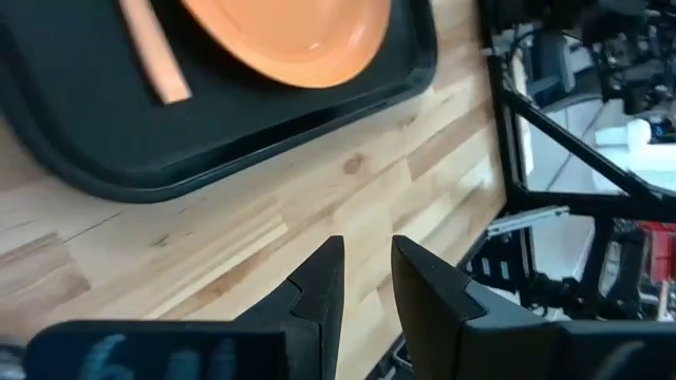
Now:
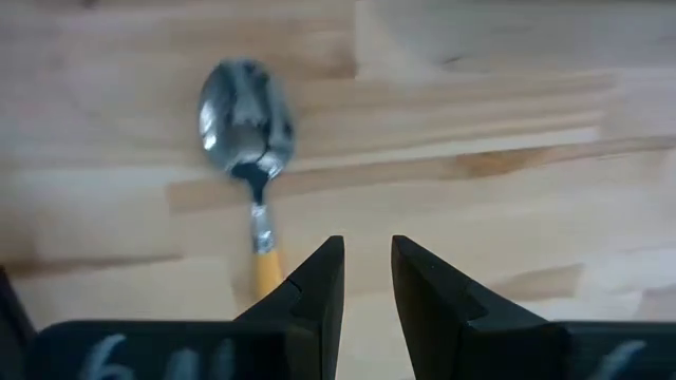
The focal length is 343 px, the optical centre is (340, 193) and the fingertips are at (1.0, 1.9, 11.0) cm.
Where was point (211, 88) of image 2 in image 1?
out of view
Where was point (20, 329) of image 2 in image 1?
out of view
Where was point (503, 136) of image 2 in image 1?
[226, 261]
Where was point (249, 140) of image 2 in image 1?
out of view
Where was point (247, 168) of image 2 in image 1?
out of view
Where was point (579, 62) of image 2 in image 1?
[248, 199]
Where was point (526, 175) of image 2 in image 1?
[257, 272]
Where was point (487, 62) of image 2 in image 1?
[187, 228]
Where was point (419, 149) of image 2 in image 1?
[169, 301]
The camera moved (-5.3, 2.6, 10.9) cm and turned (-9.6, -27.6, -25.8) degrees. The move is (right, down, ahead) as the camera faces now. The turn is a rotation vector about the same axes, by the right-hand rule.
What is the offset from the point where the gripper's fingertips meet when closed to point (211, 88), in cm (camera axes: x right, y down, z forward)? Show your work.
Same point in image 1: out of view, so can't triangulate
Depth ≈ 14.1 cm
Right of the camera = (x − centre x) × depth ÷ focal length = (211 − 340) × 14.1 ÷ 343 = -5.3 cm
Down from the camera = (y − centre y) × depth ÷ focal length = (88 − 193) × 14.1 ÷ 343 = -4.3 cm
Offset = (right, down, depth) − fingertips = (-5.3, -4.3, 14.1) − (1.0, 1.9, 11.0) = (-6.3, -6.2, 3.1) cm
Between the fingers? no
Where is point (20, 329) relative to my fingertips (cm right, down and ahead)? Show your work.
Same point in image 1: out of view, so can't triangulate
Depth ≈ 17.9 cm
Right of the camera ≈ -16.9 cm
Down from the camera ≈ 7.2 cm
Offset = (right, down, depth) − fingertips = (-16.9, 7.2, 17.9) − (1.0, 1.9, 11.0) = (-17.9, 5.3, 6.9) cm
Between the fingers? no
